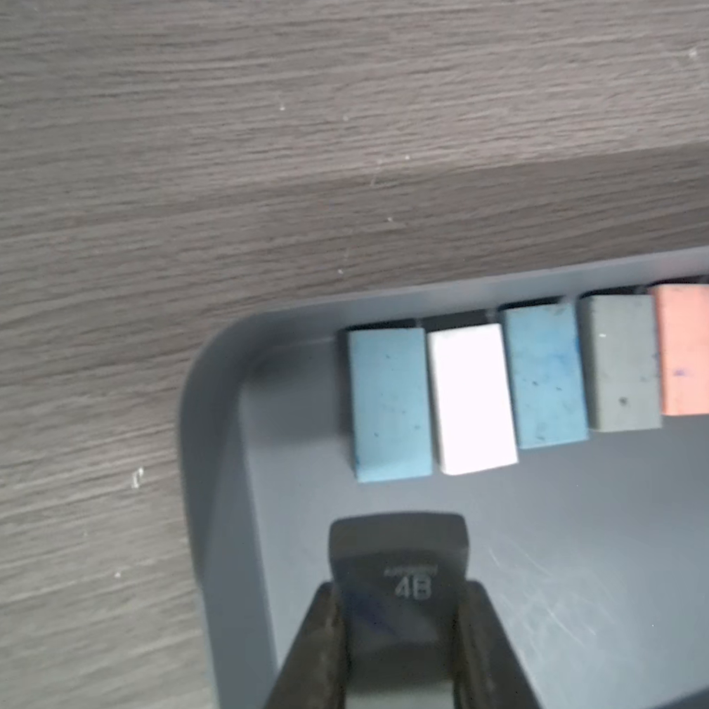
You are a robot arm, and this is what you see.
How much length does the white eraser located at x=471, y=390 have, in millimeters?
Roughly 44mm.
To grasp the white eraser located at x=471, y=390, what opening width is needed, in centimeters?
Somewhere near 2.6cm.
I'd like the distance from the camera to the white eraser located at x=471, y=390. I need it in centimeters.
Its depth is about 15.2cm.
